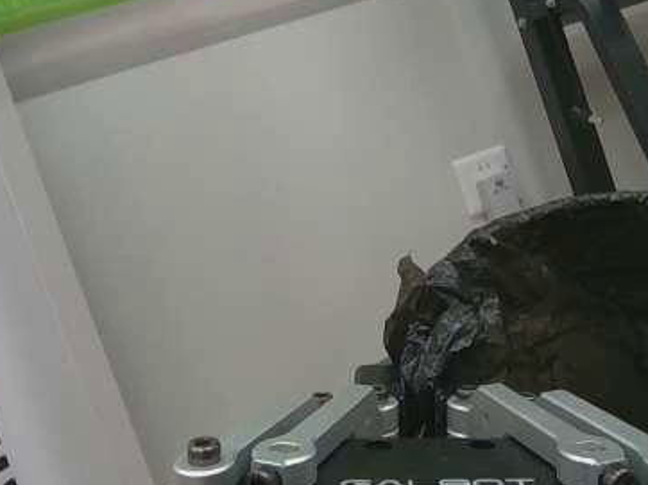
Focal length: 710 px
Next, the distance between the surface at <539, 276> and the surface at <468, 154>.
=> That's roughly 74.3 cm.
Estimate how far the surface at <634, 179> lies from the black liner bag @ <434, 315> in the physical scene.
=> The distance is about 91.7 cm.
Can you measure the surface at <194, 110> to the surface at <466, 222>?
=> Looks like 40.5 cm.
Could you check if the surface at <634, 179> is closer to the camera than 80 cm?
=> no
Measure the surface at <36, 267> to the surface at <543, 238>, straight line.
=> Straight line: 38.6 cm.
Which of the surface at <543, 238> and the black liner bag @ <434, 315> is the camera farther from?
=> The farther one is the surface at <543, 238>.
